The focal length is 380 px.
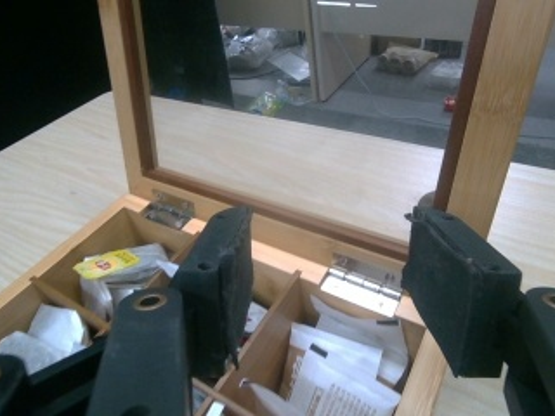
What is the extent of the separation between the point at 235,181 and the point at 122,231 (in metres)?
0.09

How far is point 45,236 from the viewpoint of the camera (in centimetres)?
37.1

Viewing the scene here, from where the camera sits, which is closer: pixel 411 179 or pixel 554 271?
pixel 411 179

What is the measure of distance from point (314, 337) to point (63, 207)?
325 mm

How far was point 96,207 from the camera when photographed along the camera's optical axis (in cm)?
39.2

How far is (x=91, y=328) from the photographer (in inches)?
7.65

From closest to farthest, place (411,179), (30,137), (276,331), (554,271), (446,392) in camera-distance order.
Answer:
(411,179), (276,331), (446,392), (554,271), (30,137)

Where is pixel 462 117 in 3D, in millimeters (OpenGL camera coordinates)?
(69, 34, -137)

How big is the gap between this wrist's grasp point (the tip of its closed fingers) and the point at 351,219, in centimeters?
8.2

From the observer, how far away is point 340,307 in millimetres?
188

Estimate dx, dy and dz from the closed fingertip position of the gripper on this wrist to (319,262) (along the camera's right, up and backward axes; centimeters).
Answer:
(0.8, -2.2, -8.6)

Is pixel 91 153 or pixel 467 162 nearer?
pixel 467 162

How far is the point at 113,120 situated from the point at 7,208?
179 millimetres

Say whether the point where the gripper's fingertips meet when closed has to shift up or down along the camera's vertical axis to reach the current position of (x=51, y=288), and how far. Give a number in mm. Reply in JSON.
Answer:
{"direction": "down", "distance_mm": 40}

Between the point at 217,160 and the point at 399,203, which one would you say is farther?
the point at 217,160

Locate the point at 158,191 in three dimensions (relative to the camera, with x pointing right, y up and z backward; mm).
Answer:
(-78, 11, -255)

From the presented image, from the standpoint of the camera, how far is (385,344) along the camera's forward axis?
18.6 centimetres

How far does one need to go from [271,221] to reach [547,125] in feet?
5.09

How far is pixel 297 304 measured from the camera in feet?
0.66

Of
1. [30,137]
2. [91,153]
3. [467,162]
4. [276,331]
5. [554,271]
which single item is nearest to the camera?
[467,162]

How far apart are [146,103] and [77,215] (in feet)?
0.66

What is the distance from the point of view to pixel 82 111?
1.856ft

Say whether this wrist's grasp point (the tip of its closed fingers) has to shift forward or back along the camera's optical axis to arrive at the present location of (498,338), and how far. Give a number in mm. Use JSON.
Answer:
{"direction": "back", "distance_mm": 42}

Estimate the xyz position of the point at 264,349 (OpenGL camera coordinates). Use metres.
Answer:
(-0.006, -0.068, -0.181)

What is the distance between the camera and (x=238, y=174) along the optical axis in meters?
0.23

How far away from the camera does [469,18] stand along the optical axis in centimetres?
12.6

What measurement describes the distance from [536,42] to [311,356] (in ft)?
0.53
